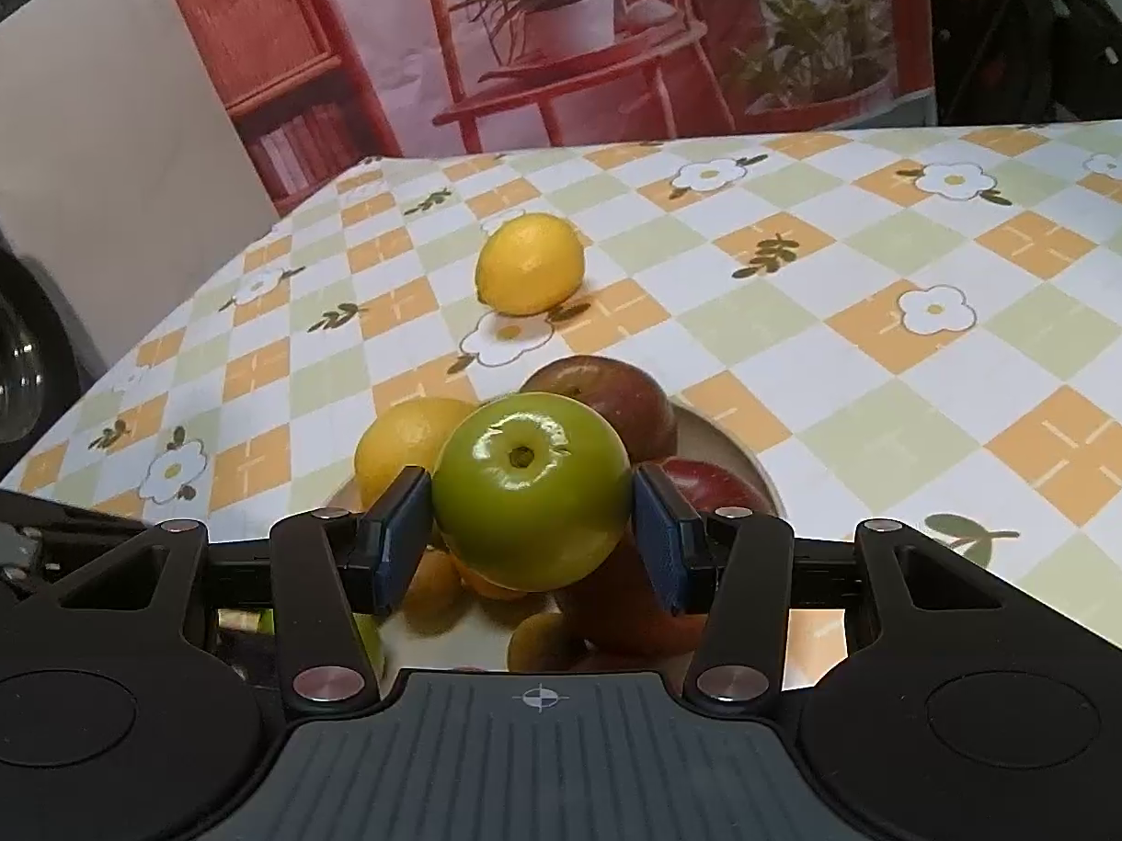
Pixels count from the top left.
Question: depth check: moving the lemon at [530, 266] to the green apple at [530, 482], does it go closer to the camera or farther from it?
Answer: Closer.

Question: If the fingers spread to 31 mm, is the lemon narrow enough for them?
Answer: No.

Question: Judging by the image, which way, down or up, should the lemon go to reach the green apple?
Answer: Down.

